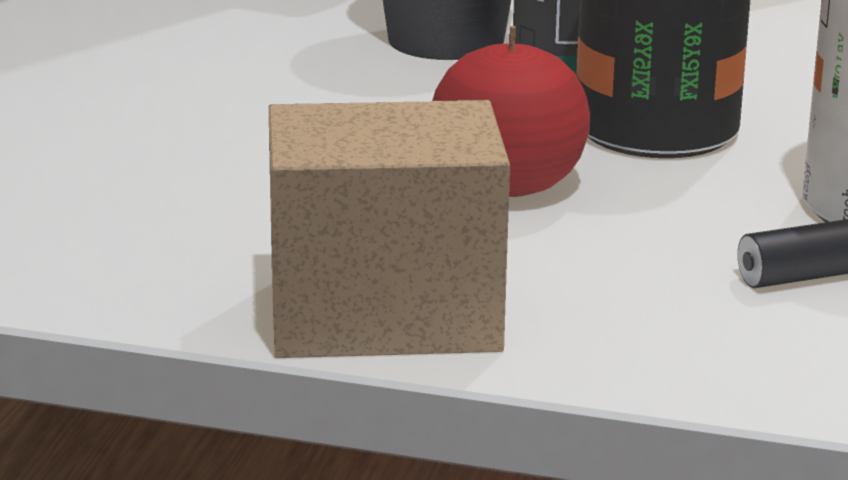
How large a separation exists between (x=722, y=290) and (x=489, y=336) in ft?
0.343

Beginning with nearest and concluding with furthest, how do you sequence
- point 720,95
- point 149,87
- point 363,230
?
point 363,230 < point 720,95 < point 149,87

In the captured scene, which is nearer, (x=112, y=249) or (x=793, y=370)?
(x=793, y=370)

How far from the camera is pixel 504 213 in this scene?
0.705 metres

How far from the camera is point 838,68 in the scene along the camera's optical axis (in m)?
0.801

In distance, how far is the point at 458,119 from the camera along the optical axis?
0.733m

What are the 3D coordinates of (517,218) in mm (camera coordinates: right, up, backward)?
(38, 9, -833)

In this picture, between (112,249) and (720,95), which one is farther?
(720,95)

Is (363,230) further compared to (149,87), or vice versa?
(149,87)

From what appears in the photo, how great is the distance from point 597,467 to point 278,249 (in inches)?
5.21

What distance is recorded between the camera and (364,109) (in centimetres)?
74.1

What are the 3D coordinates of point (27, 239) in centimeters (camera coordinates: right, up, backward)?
(-15.7, 0.0, -80.9)

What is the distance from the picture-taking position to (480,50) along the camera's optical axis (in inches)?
33.09

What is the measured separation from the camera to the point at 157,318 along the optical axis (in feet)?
2.456

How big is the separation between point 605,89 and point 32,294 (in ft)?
0.885

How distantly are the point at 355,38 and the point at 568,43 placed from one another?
0.404ft

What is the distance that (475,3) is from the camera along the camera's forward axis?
3.248 ft

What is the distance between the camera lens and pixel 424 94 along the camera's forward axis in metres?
0.961

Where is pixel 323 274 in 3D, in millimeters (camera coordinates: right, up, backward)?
(-35, -12, -709)

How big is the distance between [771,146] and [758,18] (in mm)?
178

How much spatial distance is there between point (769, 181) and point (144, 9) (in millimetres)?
366

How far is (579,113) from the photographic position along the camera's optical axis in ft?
2.725

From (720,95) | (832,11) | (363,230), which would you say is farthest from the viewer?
(720,95)
